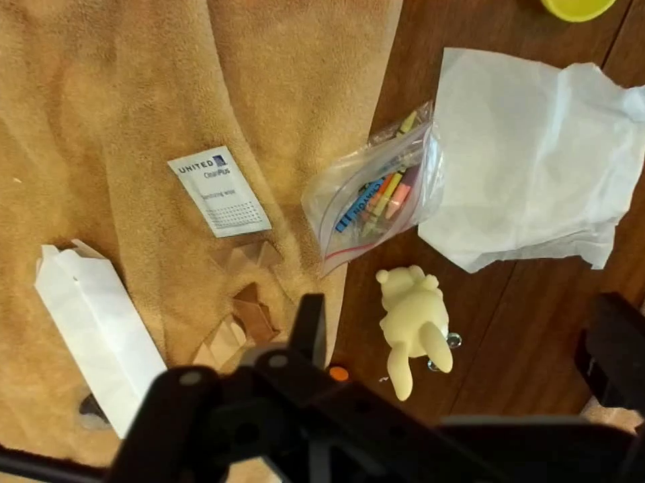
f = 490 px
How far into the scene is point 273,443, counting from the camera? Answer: Somewhere near 11.8 centimetres.
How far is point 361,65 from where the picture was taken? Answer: 38.2 centimetres from the camera.
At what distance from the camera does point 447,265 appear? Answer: 46.4 centimetres, roughly.
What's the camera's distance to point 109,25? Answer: Depth: 36.5 centimetres.
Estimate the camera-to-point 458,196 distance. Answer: I'd estimate 42.7 centimetres.
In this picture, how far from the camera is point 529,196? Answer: Around 41.2 centimetres.
